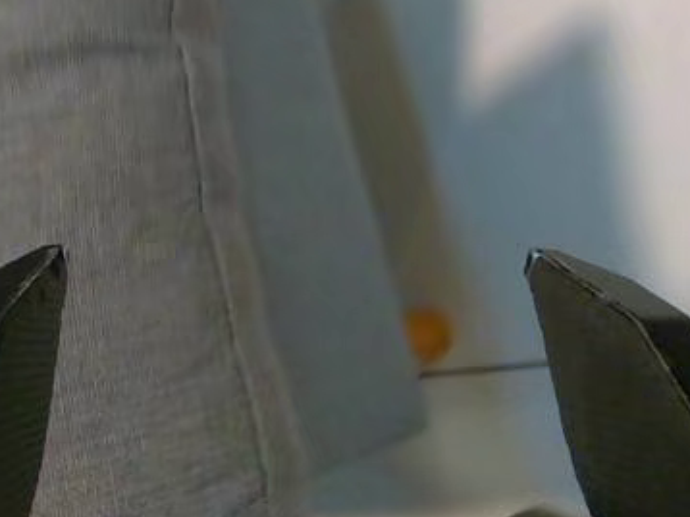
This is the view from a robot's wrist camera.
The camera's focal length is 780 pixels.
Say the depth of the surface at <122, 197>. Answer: 0.211 m.
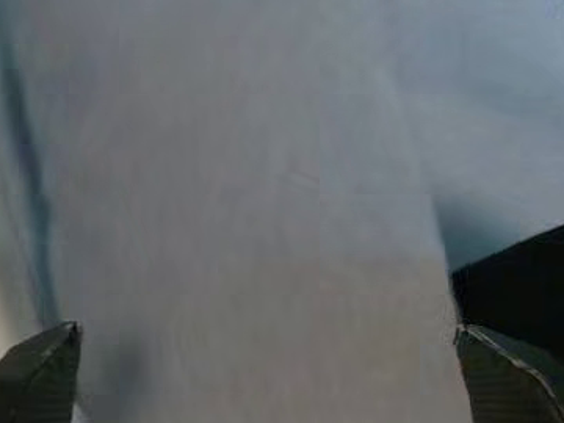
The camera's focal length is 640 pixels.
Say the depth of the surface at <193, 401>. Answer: 0.325 m.
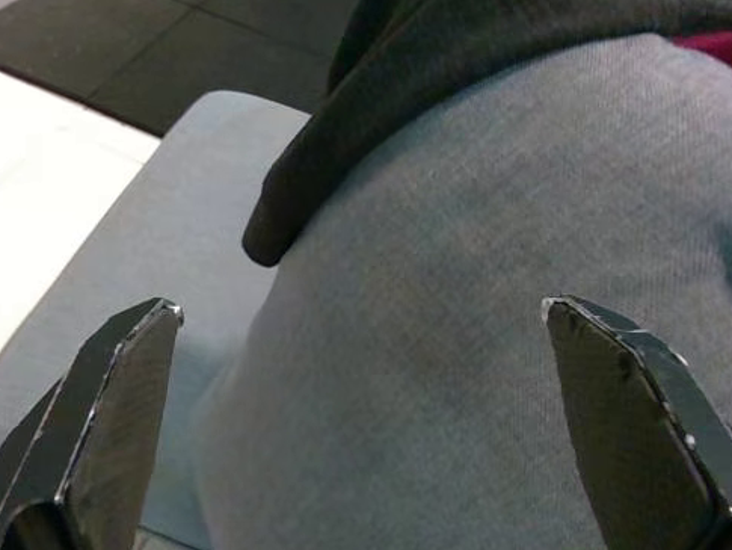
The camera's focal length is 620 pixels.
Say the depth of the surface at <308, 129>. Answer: 0.237 m.
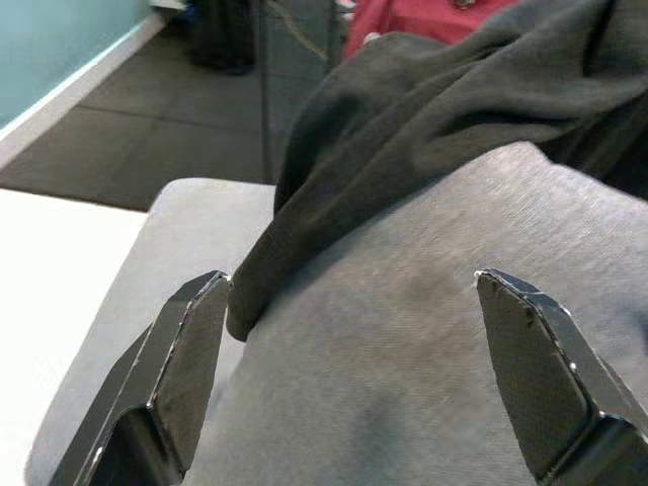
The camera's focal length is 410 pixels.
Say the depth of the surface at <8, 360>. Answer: 0.843 m.
